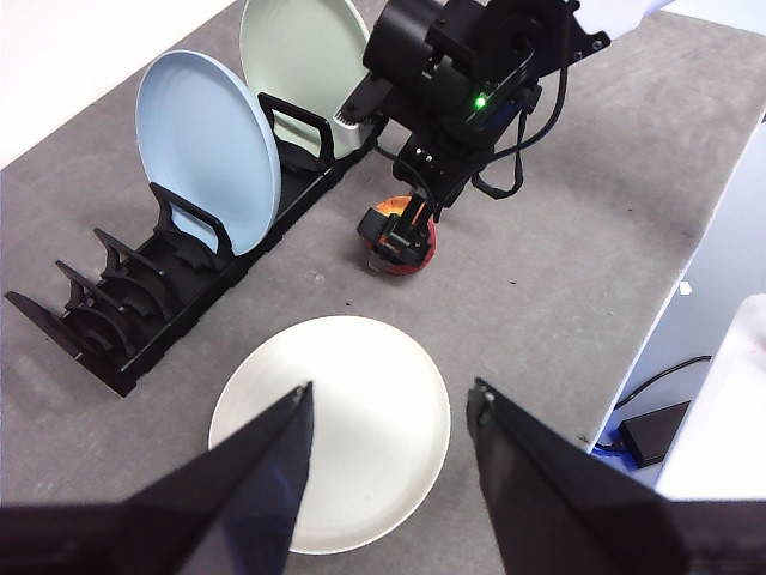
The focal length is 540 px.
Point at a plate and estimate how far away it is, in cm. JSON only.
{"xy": [381, 404], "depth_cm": 48.5}
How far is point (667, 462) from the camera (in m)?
0.435
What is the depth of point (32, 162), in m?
0.733
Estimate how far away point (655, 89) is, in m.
0.683
